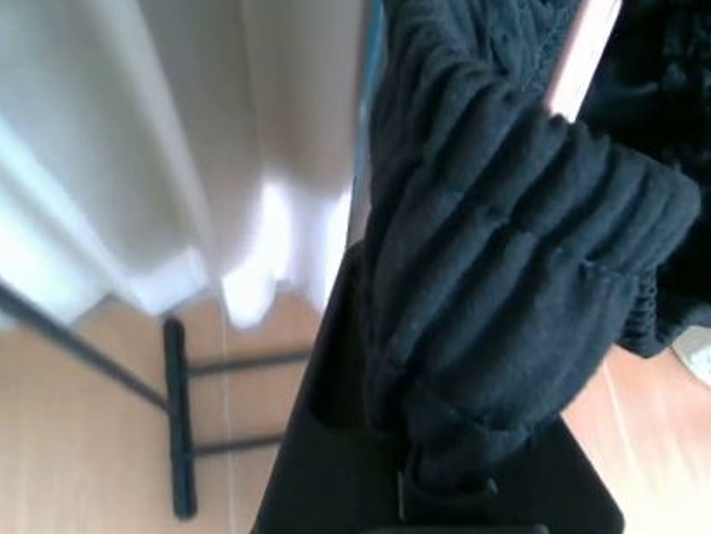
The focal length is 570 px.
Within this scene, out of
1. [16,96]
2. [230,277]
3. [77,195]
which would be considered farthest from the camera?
[230,277]

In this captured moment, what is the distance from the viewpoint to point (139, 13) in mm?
480

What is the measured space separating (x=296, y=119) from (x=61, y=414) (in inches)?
34.86

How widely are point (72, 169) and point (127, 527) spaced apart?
750 millimetres

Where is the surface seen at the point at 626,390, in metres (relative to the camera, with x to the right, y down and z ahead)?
(0.604, 0.276, 1.247)

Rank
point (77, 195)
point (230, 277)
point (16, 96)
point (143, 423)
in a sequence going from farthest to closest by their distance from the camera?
point (143, 423) → point (230, 277) → point (77, 195) → point (16, 96)

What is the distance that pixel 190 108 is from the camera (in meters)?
0.611

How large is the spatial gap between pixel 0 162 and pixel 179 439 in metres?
0.657

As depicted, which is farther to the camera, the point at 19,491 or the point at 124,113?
the point at 19,491

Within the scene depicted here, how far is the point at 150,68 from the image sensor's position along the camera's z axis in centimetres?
54.0

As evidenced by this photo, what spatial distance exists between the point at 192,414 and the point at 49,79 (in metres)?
0.801

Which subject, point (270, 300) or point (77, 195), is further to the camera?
point (270, 300)

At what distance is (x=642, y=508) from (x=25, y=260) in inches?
49.72

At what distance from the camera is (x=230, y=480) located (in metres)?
1.136

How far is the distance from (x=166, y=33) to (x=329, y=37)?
0.148 meters

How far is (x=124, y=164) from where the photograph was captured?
0.719 meters

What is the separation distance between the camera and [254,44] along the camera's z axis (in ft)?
1.946

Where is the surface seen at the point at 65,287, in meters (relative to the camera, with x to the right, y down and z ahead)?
(-0.555, 0.040, 1.084)

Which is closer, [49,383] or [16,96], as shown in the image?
[16,96]

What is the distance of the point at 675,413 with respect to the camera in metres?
1.230

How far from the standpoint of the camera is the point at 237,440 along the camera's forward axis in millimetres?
1157

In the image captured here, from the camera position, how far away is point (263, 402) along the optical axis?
1198 mm

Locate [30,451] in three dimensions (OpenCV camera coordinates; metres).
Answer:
(-0.664, 0.377, 1.147)
